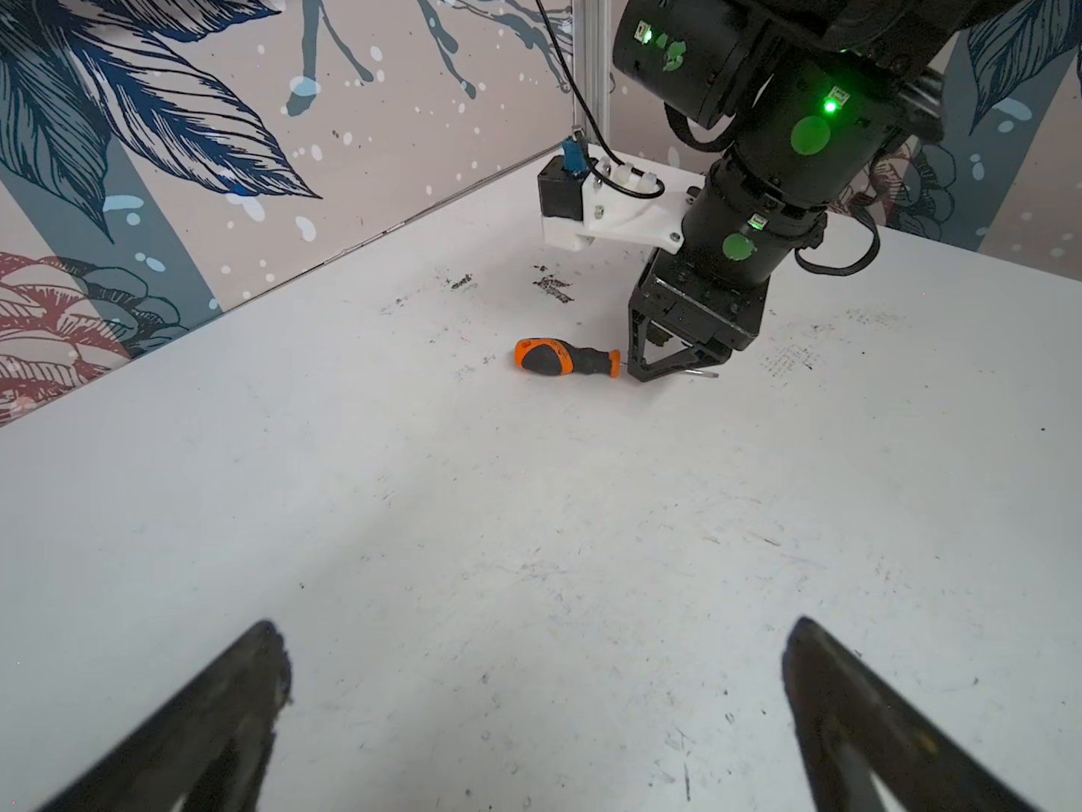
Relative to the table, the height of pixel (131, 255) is 6 centimetres.
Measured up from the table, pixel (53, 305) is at 5 centimetres.
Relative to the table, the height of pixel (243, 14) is 21 centimetres.
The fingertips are 17 centimetres off the table.
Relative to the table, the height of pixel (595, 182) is 14 centimetres.
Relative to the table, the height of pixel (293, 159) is 9 centimetres.
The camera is 27 centimetres above the table.
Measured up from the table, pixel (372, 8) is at 19 centimetres.
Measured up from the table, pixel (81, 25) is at 22 centimetres.
